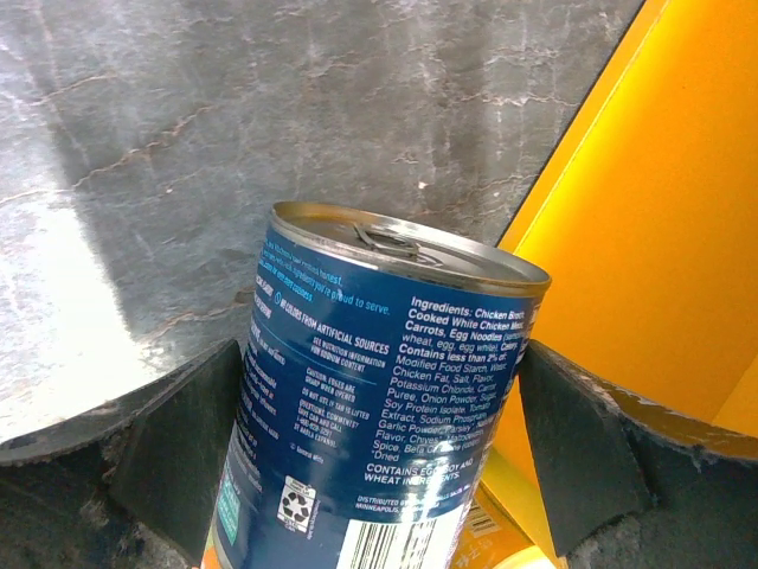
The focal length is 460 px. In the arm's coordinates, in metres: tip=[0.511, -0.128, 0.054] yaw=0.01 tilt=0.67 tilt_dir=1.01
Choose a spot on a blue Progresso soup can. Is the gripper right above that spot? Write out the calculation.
Blue Progresso soup can: at (391, 328)
Spot straight below the gripper: (378, 343)
Gap right in the picture ≈ -0.016 m (as if seen from straight overhead; perspective puts the point's pixel right of the landing spot)
Gap up in the picture ≈ 0.026 m
Picture right, in the arm's axes = (cos(yaw), sin(yaw)) = (cos(0.01), sin(0.01)) = (1.000, 0.010)
Picture up, in the arm's axes = (-sin(yaw), cos(yaw)) = (-0.010, 1.000)
Move = gap right × picture right + gap up × picture up = -0.016 × (1.000, 0.010) + 0.026 × (-0.010, 1.000) = (-0.016, 0.026) m
Target = tip + move = (0.511, -0.128) + (-0.016, 0.026) = (0.495, -0.102) m
Length of the move = √((-0.016)² + 0.026²) = 0.031 m
Lined up (within 0.02 m)? 0.031 ≥ 0.02, so no
